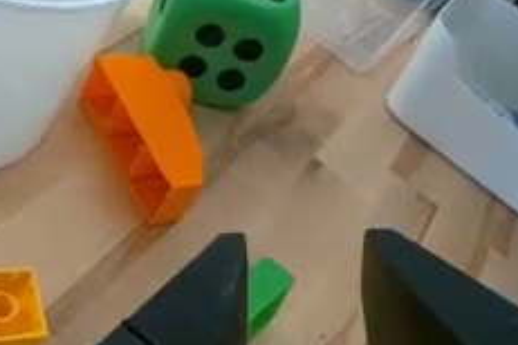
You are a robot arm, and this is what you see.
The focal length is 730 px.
The width of the orange block at [135, 95] is 0.05 metres.
The distance from the green die at [225, 14] to the orange block at [135, 95] is 0.07 metres.
Judging by eye, the orange block at [135, 95] is 0.39 metres from the camera.
